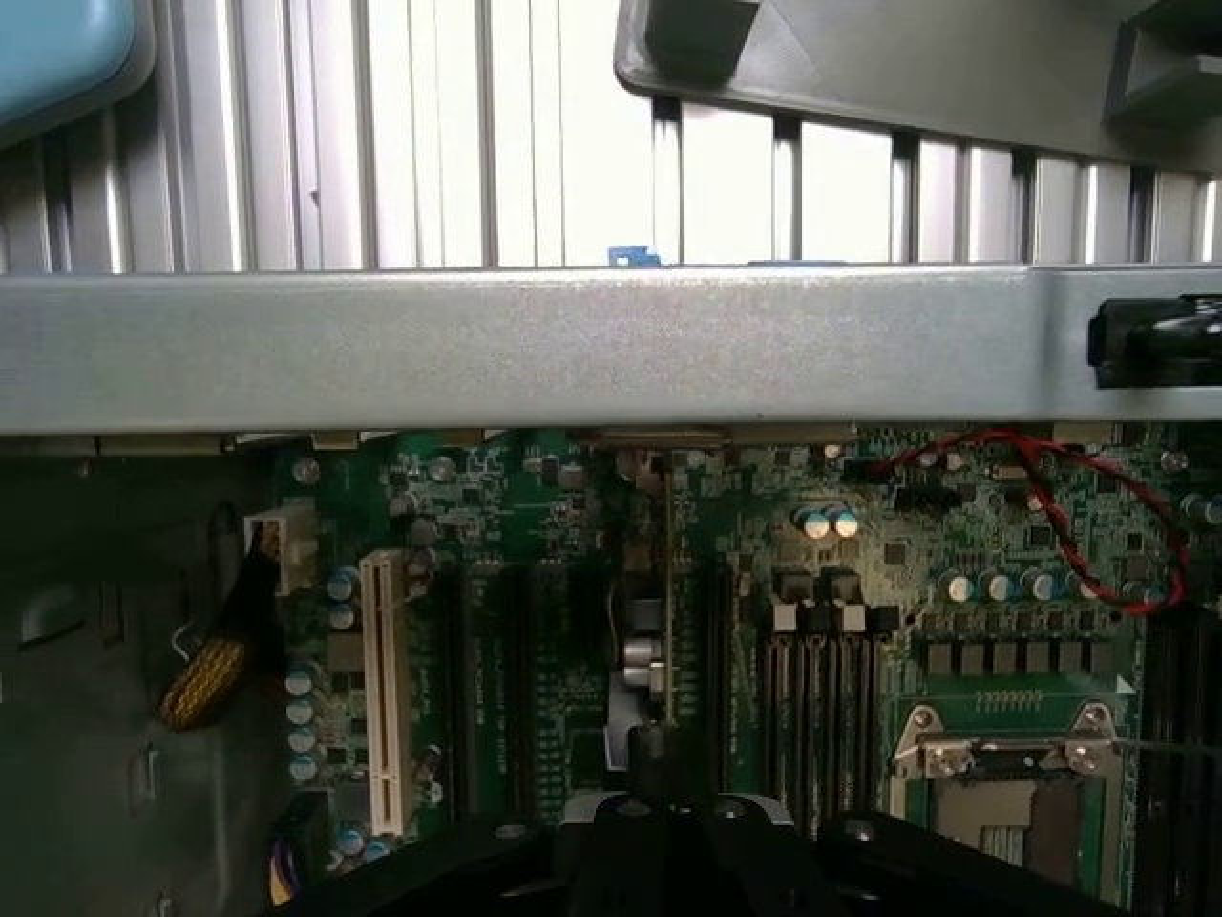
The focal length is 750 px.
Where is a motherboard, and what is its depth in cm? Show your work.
Pixel: (871, 631)
Edges: (293, 663), (1144, 663)
Size in pixels = 1144 - 293 = 851 px
Actual size: about 27.3 cm
Depth = focal length * actual size / size in pixels = 750 * 27.3 / 851 = 24.1 cm
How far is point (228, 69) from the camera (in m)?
0.24
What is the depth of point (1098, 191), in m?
0.24
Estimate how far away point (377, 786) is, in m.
0.23
